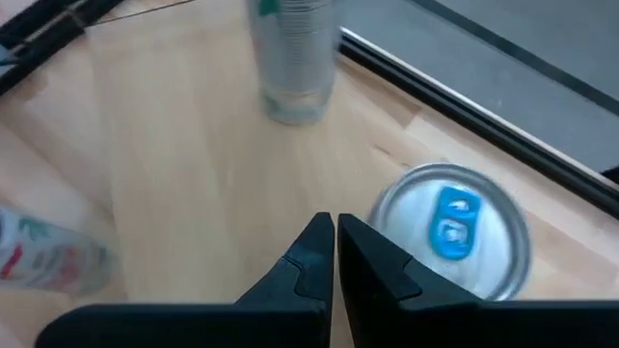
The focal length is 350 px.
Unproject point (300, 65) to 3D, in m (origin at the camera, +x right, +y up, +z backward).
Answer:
(-0.005, 0.065, -0.210)

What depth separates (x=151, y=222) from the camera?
9.92 inches

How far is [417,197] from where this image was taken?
12.1cm

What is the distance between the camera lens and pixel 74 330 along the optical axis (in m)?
0.03

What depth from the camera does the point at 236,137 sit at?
27.8 centimetres

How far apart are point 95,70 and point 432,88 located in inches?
14.87

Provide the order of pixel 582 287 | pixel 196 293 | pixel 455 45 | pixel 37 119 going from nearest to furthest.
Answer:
pixel 196 293 → pixel 582 287 → pixel 37 119 → pixel 455 45

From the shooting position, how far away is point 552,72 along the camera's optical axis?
151.5 centimetres

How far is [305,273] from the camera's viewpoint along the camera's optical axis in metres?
0.07

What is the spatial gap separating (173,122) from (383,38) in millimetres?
1489

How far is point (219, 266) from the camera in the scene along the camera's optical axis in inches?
9.51

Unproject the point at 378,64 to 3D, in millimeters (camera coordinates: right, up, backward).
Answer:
(91, 145, -469)

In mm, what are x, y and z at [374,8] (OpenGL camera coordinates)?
(308, 783, -1657)

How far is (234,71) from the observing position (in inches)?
11.93

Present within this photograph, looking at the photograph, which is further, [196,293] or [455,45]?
[455,45]

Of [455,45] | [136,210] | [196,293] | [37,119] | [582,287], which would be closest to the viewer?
[196,293]

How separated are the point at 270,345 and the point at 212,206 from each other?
0.763ft

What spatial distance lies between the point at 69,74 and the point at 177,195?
34.9 cm

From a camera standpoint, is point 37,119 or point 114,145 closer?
point 114,145

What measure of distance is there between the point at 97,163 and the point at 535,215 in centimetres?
52.3

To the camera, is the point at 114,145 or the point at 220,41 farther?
the point at 220,41

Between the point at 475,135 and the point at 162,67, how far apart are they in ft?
1.21

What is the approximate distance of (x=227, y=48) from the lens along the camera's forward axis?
12.31 inches
